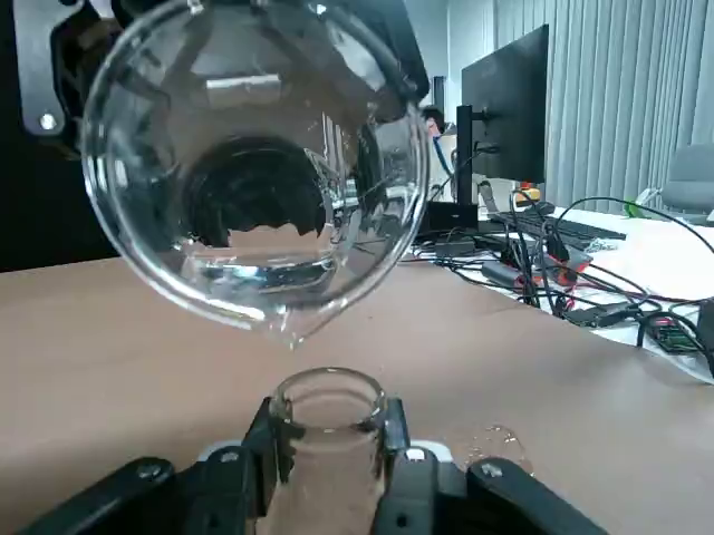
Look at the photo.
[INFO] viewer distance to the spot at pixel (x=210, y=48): 179 mm
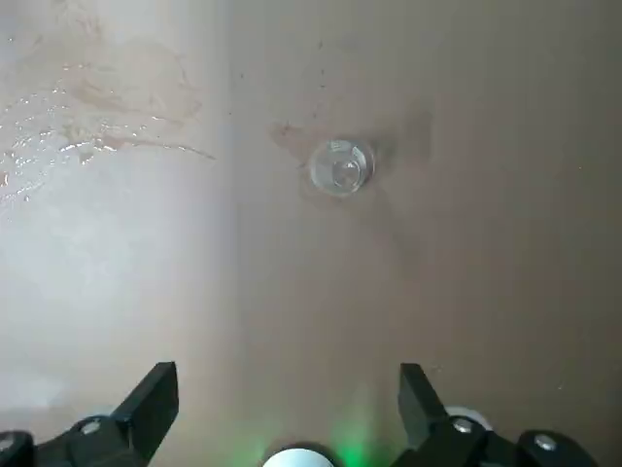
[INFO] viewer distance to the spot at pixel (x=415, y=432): 121 mm
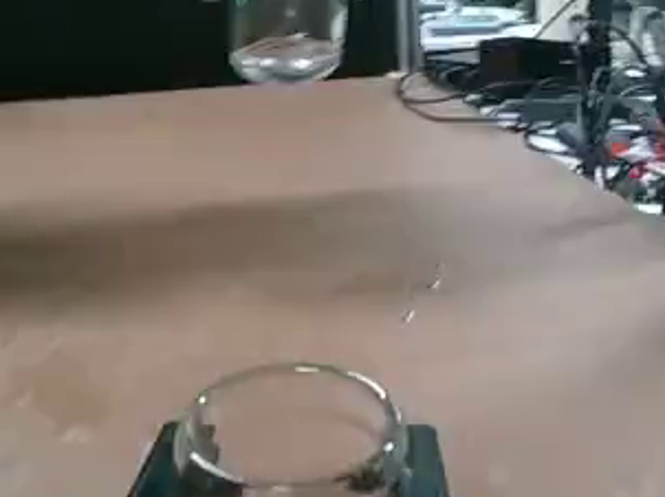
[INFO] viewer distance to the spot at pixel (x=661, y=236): 694 mm
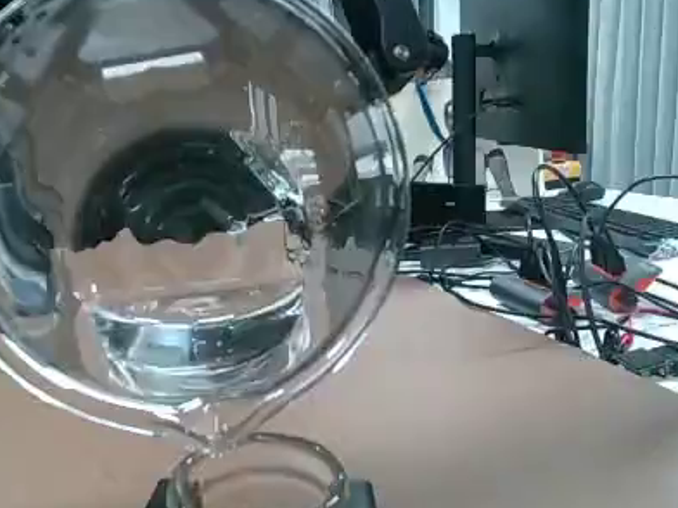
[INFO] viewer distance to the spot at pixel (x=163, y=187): 171 mm
